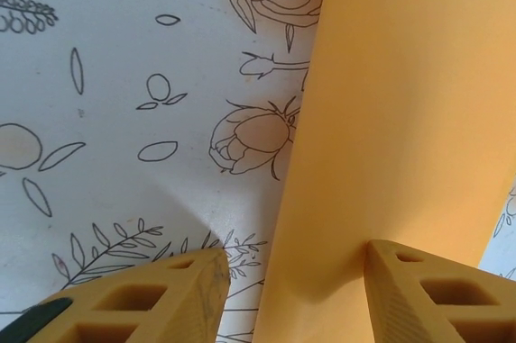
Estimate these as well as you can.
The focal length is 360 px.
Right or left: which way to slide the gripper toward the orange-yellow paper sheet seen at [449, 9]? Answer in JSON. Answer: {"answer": "right"}
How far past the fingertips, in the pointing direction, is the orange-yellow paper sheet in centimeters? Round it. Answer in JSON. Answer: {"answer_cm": 2}
